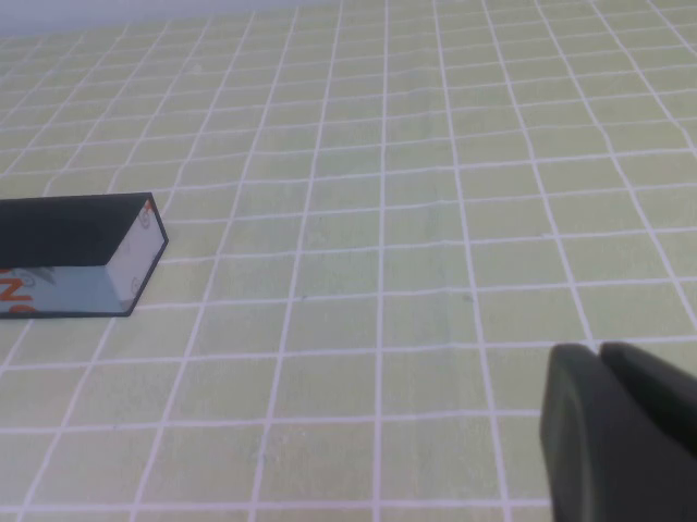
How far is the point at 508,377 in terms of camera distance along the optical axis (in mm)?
296

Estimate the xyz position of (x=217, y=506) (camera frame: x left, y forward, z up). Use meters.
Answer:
(0.052, 0.269, -0.094)

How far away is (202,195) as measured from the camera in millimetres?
449

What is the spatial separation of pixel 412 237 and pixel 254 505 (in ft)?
0.58

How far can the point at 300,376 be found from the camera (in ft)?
1.03

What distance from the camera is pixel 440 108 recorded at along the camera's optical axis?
19.57 inches

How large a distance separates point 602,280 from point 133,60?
0.53m

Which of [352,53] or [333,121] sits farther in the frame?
[352,53]

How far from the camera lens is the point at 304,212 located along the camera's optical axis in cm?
41.4

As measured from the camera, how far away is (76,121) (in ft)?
1.88

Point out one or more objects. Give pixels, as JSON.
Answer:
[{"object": "glasses case", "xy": [82, 256]}]

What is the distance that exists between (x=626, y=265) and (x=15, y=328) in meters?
0.33

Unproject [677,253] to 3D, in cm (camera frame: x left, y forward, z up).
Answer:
(-16.9, 34.0, 1.1)

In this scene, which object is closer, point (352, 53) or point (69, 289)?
point (69, 289)

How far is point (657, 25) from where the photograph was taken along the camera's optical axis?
55.7 cm

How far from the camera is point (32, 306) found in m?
0.37

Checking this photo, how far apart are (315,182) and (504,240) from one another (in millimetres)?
139
